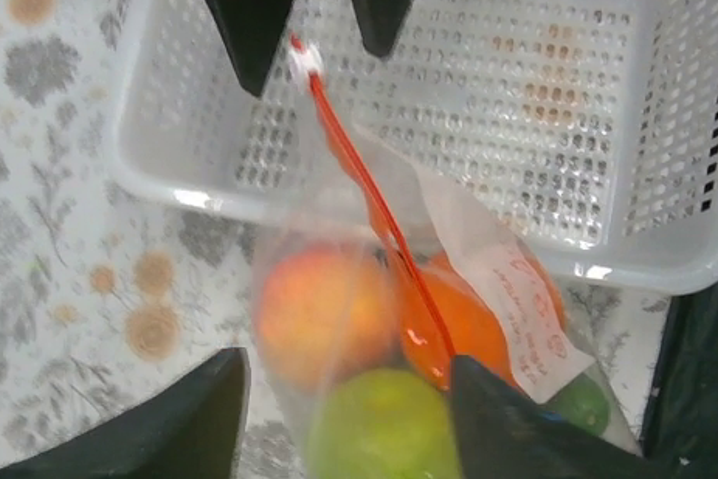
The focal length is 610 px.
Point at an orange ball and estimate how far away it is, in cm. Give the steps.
Pixel: (326, 306)
Opposite edges: (299, 253), (349, 373)
Size in pixels = √((349 − 299)² + (373 − 253)²) = 130 px
Actual size ≈ 6.5 cm
Depth = focal length × actual size / size in pixels = 610 × 6.5 / 130 = 30.5 cm
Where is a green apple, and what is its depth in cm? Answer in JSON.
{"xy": [382, 458], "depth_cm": 24.3}
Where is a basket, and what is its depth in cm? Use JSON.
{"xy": [582, 65], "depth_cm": 42.8}
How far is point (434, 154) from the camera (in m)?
0.429
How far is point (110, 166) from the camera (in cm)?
34.0
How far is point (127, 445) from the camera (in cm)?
8.7
